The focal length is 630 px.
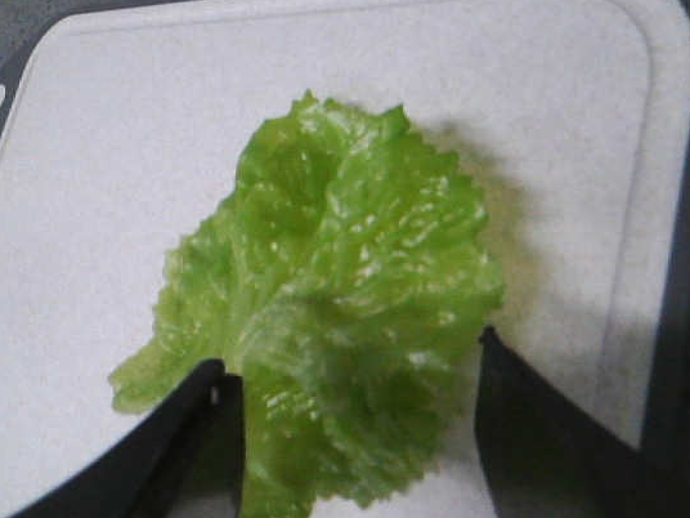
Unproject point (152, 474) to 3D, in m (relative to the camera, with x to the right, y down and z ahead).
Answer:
(-0.023, 0.026, 0.078)

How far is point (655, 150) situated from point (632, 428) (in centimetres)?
6.2

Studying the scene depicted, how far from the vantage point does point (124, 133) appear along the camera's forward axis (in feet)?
0.848

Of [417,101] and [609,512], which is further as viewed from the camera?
[417,101]

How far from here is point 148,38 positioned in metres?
0.265

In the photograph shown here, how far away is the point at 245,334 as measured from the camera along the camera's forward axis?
17.4 centimetres

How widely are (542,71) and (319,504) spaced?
0.128 m

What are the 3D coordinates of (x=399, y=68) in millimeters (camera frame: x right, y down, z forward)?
(17, -58, 191)

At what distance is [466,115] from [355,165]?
38 mm

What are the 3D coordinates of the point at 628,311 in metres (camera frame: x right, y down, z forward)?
(0.062, 0.011, 0.141)

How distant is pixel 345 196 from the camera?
0.160 meters

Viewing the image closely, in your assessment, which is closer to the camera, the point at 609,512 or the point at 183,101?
the point at 609,512

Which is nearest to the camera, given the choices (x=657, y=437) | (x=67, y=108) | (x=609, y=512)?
(x=609, y=512)

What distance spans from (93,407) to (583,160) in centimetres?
18.1

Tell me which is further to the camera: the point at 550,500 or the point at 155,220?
the point at 155,220

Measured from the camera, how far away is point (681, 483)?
73 mm

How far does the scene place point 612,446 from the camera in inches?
3.18

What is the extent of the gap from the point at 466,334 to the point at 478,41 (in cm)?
9.0

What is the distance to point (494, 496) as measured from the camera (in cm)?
10.8

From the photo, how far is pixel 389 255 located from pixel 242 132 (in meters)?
0.097

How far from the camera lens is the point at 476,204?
14.5 centimetres

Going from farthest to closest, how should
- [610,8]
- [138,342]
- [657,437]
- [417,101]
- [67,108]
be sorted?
1. [67,108]
2. [138,342]
3. [417,101]
4. [610,8]
5. [657,437]

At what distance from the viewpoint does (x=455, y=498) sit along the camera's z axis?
0.152 meters
